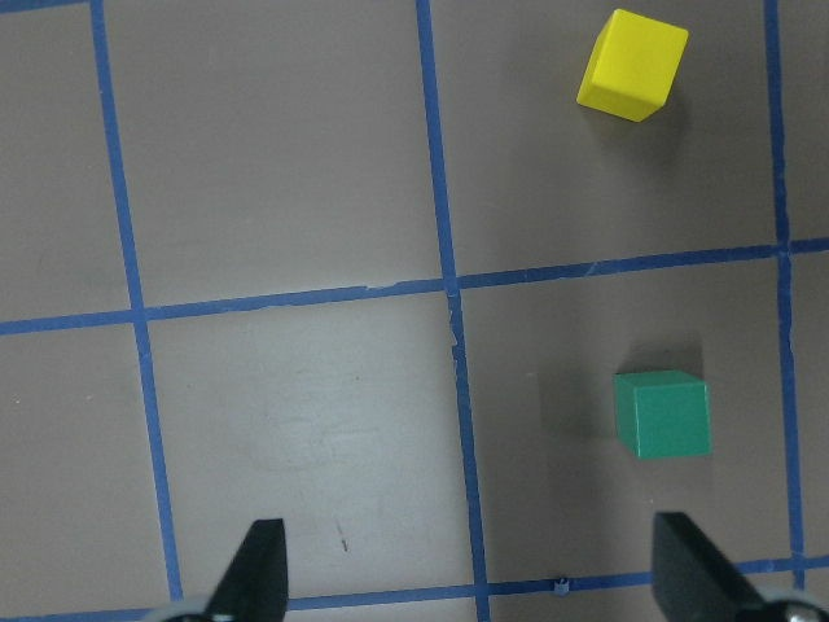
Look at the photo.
the yellow cube @ (637, 51) camera depth (centimeters): 38
gripper approach offset of the green cube @ (663, 420) (centimeters): 24
in-plane offset from the tool axis to the yellow cube @ (637, 51) (centimeters; positive means left and down): (-13, -20)
